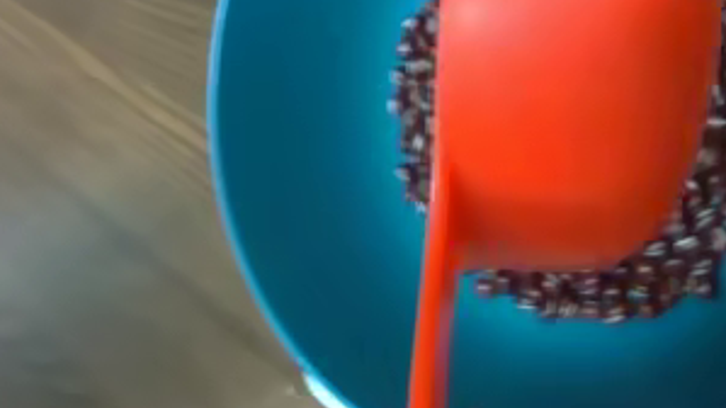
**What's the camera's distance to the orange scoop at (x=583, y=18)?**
Its depth is about 9 cm.

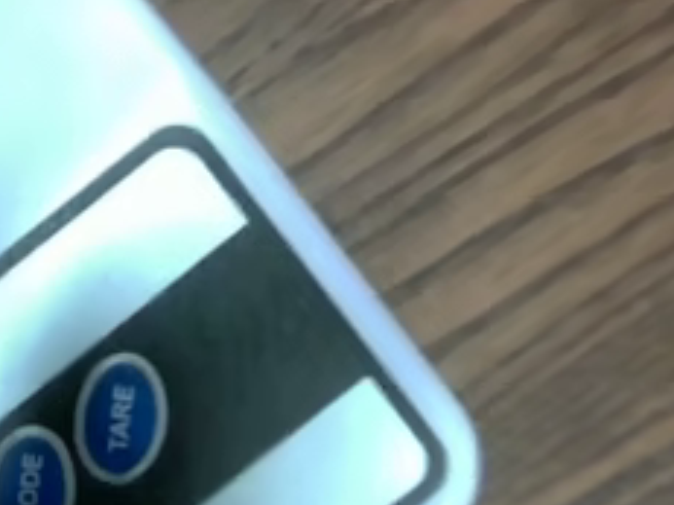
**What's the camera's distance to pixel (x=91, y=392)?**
Its depth is about 11 cm.

